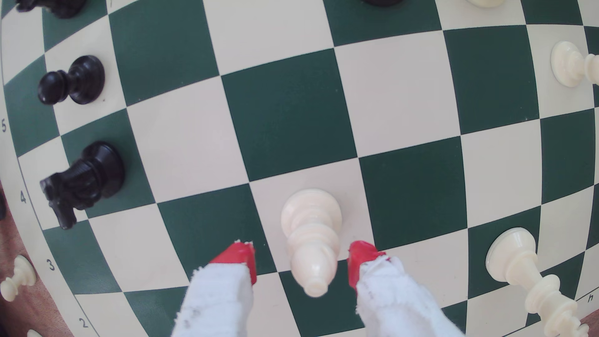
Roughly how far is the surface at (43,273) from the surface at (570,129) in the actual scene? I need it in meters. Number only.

0.259

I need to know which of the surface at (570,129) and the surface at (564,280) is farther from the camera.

surface at (564,280)

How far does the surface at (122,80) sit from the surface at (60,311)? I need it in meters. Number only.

0.136

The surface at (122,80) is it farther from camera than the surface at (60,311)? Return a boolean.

False

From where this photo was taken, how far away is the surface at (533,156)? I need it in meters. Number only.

0.129

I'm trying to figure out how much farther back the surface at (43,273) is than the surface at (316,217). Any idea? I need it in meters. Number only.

0.022

